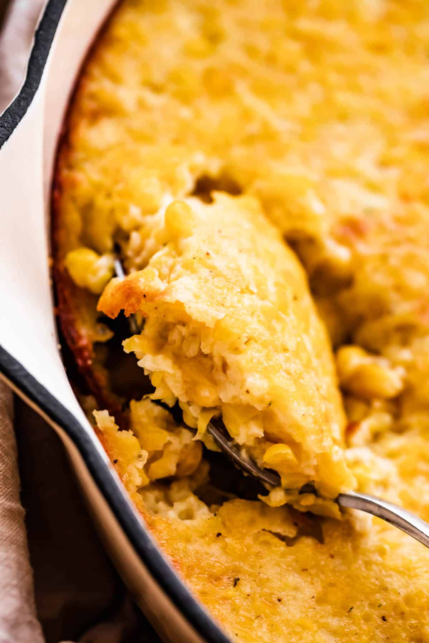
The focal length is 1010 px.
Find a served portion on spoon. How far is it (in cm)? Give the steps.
Position in the image: (236, 339)
Endpoints: (164, 213), (332, 496)
Apparent span = √((332 - 164)² + (496 - 213)²) = 329 px
Real span ≈ 7.5 cm
Depth = focal length · real span / apparent span = 1010 · 7.5 / 329 = 23.0 cm
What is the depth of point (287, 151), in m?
0.300
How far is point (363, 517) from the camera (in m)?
0.244
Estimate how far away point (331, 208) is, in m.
0.296
